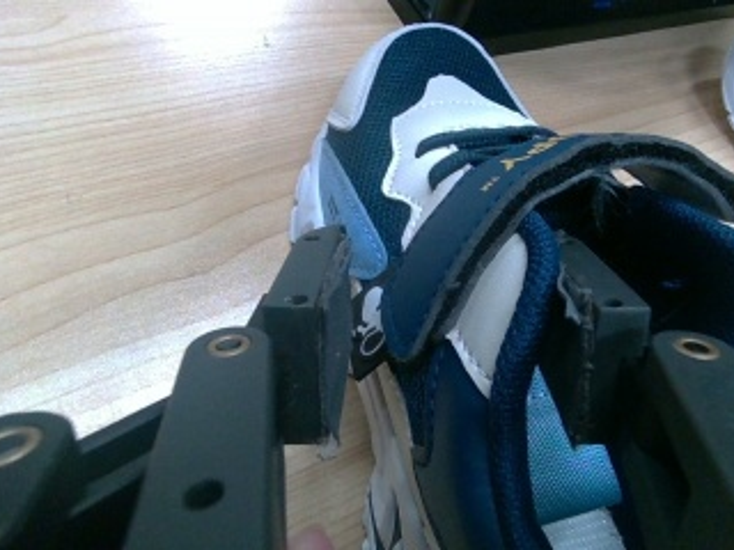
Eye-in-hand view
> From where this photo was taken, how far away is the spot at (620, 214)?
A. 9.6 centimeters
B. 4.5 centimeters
A
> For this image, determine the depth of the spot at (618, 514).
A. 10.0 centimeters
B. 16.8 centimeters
A
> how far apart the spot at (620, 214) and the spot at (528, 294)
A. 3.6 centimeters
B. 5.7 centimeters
A
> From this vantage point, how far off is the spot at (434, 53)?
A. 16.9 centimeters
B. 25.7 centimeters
A
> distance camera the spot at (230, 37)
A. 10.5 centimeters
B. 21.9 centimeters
B
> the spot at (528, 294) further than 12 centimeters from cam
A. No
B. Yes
A
